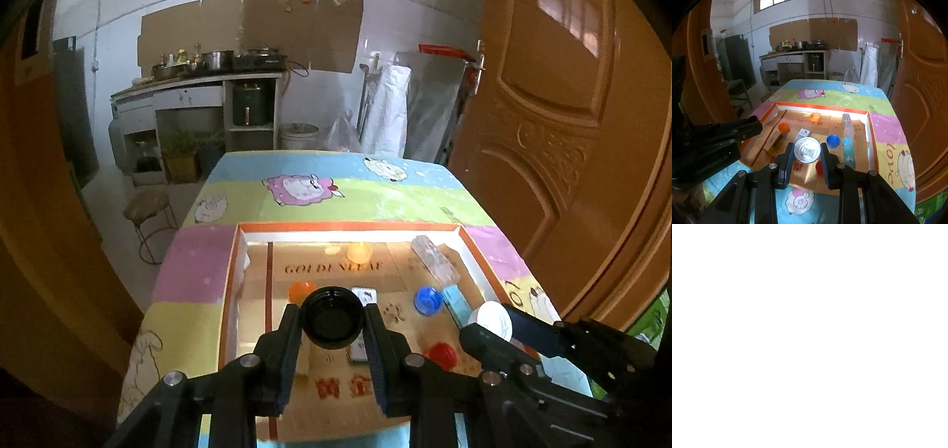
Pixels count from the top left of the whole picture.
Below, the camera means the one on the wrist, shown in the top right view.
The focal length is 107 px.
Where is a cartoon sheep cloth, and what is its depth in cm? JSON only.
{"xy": [810, 93], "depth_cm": 45.0}
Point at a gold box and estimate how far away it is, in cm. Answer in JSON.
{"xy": [775, 142], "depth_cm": 23.7}
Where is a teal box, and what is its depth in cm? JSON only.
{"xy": [848, 149], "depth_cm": 20.8}
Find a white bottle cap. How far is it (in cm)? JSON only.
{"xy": [807, 149], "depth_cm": 11.6}
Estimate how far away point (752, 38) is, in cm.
182.7
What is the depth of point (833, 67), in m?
1.809
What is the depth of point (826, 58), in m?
1.464
